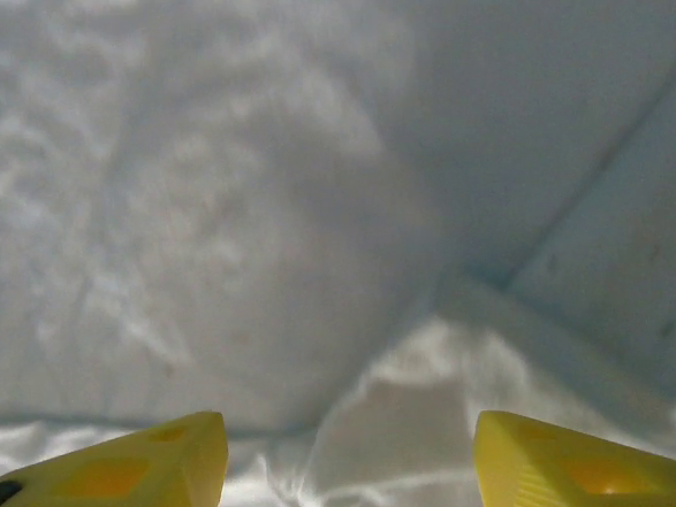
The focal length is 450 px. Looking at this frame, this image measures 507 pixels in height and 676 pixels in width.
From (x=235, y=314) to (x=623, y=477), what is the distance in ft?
0.39

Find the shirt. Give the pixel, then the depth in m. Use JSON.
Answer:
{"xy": [433, 378], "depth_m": 0.130}

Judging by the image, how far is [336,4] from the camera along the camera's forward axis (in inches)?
4.58

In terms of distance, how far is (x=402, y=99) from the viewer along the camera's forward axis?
0.379 ft

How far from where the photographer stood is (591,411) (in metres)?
0.11

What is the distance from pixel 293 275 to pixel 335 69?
6.1 centimetres

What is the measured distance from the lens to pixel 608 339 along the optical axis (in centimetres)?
10.9

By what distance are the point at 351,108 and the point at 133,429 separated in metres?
0.16

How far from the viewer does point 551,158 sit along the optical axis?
4.14 inches

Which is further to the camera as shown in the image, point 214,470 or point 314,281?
point 314,281

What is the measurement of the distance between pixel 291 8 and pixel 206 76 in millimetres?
33

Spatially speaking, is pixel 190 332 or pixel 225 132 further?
pixel 190 332

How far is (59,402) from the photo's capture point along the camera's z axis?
0.21 metres

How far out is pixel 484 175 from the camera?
112 mm

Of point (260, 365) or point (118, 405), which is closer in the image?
point (260, 365)

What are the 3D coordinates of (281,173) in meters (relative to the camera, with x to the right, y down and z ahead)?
(-0.017, -0.024, 0.134)

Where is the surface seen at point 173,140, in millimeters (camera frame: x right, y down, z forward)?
(-53, -36, 146)

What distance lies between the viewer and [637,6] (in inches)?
3.65
